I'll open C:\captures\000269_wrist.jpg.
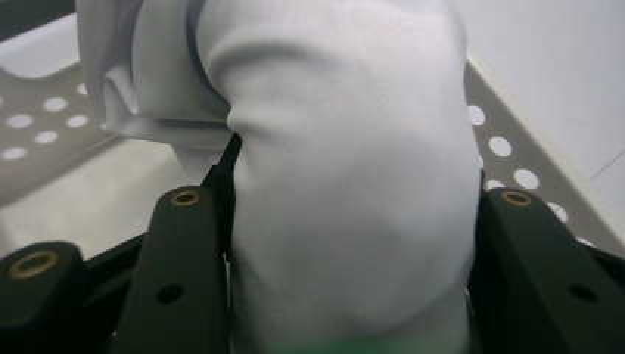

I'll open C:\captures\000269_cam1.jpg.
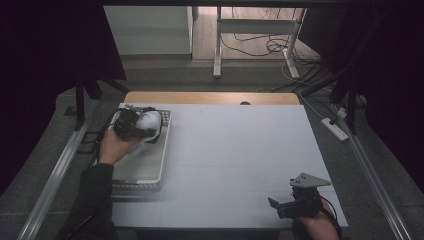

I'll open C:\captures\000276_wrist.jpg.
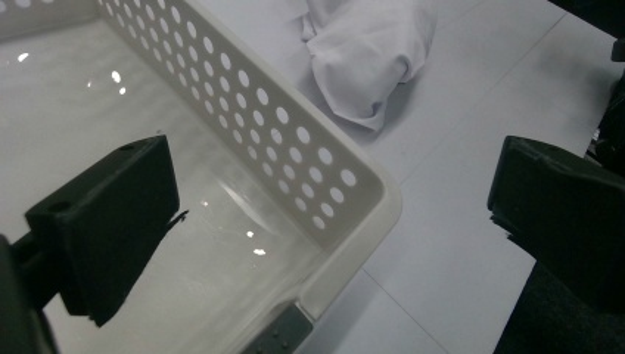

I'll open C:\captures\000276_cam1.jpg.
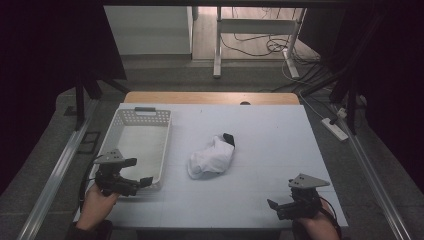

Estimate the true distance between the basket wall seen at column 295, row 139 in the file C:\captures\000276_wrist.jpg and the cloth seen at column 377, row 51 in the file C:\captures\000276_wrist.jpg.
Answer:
11.4 centimetres
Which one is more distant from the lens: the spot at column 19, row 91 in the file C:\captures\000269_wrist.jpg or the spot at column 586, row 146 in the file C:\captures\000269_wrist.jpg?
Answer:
the spot at column 586, row 146 in the file C:\captures\000269_wrist.jpg
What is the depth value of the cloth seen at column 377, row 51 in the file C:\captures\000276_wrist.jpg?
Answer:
23.0 centimetres
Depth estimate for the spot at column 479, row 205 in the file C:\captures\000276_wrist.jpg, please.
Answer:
25.0 centimetres
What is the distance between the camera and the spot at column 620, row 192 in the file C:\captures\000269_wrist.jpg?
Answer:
20.1 centimetres
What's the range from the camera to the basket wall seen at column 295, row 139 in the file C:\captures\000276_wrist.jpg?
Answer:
16.0 centimetres
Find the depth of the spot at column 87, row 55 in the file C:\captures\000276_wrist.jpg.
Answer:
23.9 centimetres
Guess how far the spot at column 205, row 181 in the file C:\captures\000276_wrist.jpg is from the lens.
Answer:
20.5 centimetres
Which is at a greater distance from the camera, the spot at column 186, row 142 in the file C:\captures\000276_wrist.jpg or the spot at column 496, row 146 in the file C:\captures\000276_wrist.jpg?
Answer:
the spot at column 496, row 146 in the file C:\captures\000276_wrist.jpg
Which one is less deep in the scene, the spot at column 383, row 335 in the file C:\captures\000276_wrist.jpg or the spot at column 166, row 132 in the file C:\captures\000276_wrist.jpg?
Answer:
the spot at column 383, row 335 in the file C:\captures\000276_wrist.jpg
